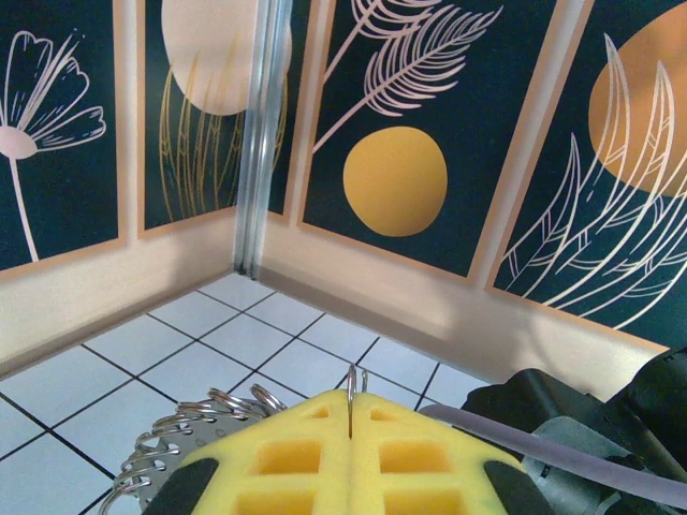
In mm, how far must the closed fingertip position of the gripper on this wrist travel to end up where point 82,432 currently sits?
438

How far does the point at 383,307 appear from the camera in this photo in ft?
2.49

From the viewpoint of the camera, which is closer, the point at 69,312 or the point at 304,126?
the point at 69,312

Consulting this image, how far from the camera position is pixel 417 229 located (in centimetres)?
69.6

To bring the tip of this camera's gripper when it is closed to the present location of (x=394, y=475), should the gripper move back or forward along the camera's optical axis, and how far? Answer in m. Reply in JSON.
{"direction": "back", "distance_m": 0.033}

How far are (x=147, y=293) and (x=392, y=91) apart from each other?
489 mm

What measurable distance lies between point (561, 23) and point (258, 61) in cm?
45.0

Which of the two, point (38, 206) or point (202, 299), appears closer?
point (38, 206)

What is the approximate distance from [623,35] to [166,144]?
0.60 m

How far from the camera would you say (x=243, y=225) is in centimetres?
81.3

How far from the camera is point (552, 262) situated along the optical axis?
619mm

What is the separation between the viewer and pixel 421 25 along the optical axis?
60.4 centimetres

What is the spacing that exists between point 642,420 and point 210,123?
641 mm

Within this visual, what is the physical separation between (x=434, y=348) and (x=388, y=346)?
0.390ft

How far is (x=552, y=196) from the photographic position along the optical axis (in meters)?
0.59

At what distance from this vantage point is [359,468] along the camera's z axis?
6.2cm

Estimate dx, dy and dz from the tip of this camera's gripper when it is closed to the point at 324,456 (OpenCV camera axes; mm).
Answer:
(-4, -3, -28)

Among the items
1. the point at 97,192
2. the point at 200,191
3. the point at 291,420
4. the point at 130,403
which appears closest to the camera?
the point at 291,420

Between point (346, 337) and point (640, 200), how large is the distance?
446 millimetres

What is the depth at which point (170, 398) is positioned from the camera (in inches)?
18.94

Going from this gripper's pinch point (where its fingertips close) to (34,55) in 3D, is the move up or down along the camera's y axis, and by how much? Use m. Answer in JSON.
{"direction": "up", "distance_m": 0.236}

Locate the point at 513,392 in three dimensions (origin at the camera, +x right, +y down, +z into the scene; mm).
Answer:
(91, 70, 222)

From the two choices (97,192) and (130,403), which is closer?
(130,403)

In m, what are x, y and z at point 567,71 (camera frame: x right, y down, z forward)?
(0.293, -0.244, 0.545)

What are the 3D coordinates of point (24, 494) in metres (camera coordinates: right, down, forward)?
(-0.268, 0.198, 0.356)

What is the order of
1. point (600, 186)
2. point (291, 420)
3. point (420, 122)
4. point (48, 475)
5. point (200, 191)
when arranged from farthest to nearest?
point (200, 191) > point (420, 122) > point (600, 186) > point (48, 475) > point (291, 420)

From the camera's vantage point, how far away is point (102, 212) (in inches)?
21.24
